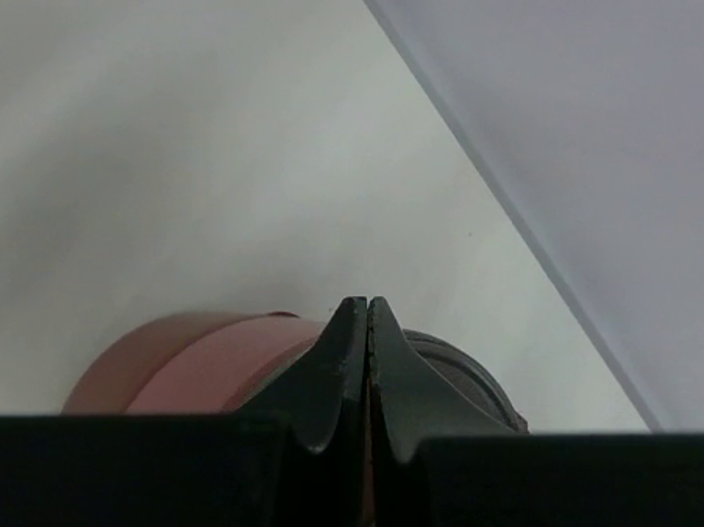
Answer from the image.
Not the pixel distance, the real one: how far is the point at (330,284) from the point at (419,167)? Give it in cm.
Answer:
About 11.8 centimetres, straight-line.
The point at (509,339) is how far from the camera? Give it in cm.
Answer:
It's 51.0 centimetres away.
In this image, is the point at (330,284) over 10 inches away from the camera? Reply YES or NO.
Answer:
YES
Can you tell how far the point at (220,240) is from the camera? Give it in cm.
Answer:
The depth is 35.8 centimetres.
